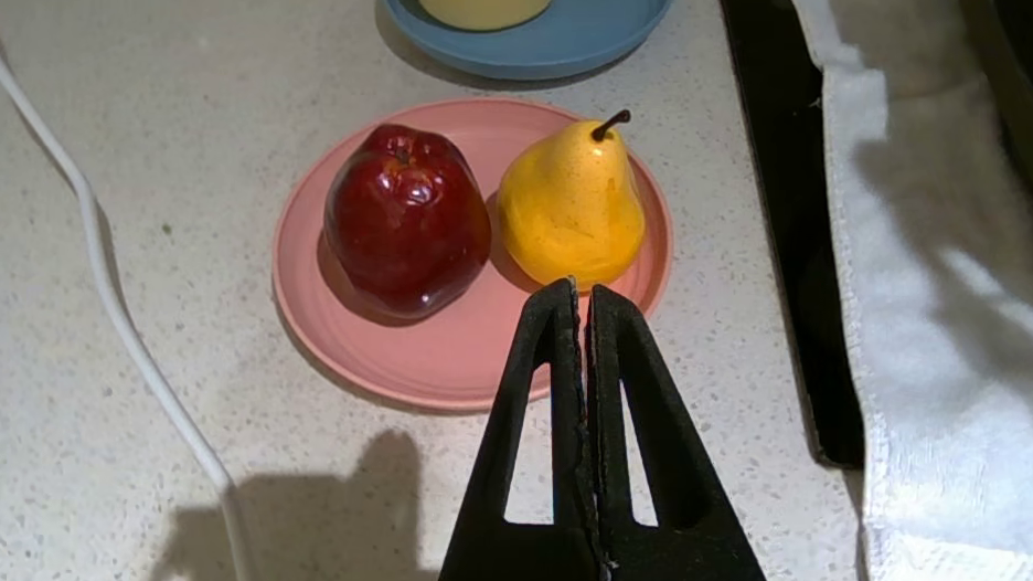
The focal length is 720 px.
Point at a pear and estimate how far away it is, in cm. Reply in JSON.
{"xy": [567, 197], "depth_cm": 31.8}
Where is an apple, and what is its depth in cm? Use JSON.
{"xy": [405, 211], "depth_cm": 30.3}
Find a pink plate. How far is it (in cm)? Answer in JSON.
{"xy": [429, 362], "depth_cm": 35.4}
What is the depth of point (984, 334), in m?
0.354
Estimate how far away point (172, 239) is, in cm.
40.6
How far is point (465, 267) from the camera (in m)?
0.332
